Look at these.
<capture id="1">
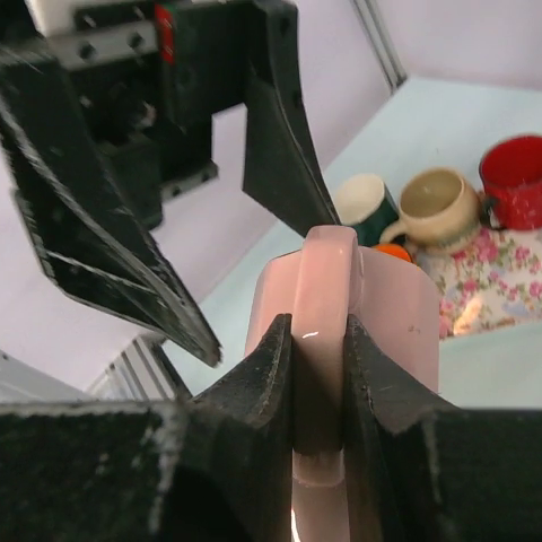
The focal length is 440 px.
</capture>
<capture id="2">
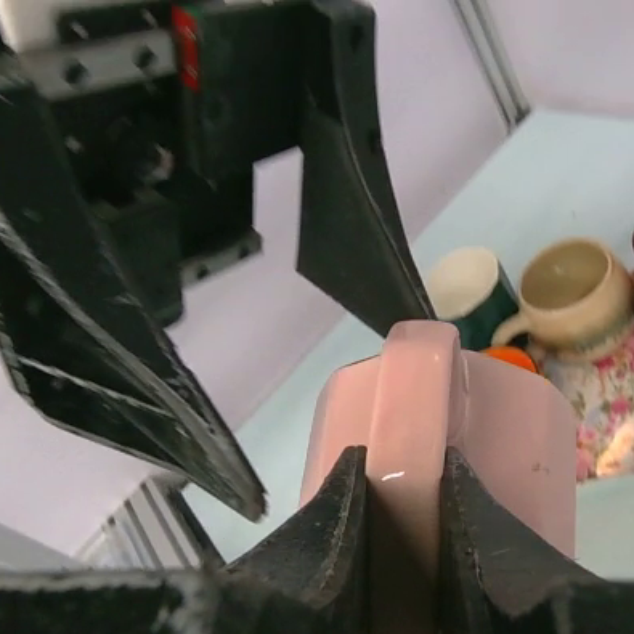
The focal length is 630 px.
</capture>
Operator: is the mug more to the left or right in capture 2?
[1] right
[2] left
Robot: 1
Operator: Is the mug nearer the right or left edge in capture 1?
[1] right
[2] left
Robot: 1
